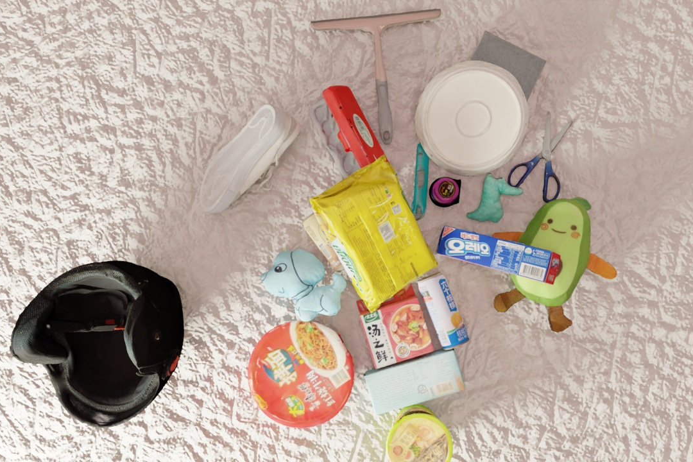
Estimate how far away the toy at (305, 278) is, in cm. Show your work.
Opposite edges: (273, 260), (338, 311)
Physical size ~ 15.1 cm
Size in the image = sqrt((338 - 273)**2 + (311 - 260)**2) = 83 px
Focal length ~ 590 px
Distance = focal length * physical size / size in the image = 590 * 15.1 / 83 = 107.3 cm
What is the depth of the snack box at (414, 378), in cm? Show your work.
Opposite edges: (368, 393), (460, 368)
Physical size ~ 17.3 cm
Size in the image = sqrt((460 - 368)**2 + (393 - 368)**2) = 95 px
Distance = focal length * physical size / size in the image = 590 * 17.3 / 95 = 107.4 cm
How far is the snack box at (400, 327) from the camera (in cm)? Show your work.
Opposite edges: (360, 299), (381, 368)
Physical size ~ 13.1 cm
Size in the image = sqrt((381 - 360)**2 + (368 - 299)**2) = 72 px
Distance = focal length * physical size / size in the image = 590 * 13.1 / 72 = 107.3 cm
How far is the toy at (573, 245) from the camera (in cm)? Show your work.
Opposite edges: (556, 199), (556, 332)
Physical size ~ 23.8 cm
Size in the image = 332 - 199 = 133 px
Distance = focal length * physical size / size in the image = 590 * 23.8 / 133 = 105.6 cm
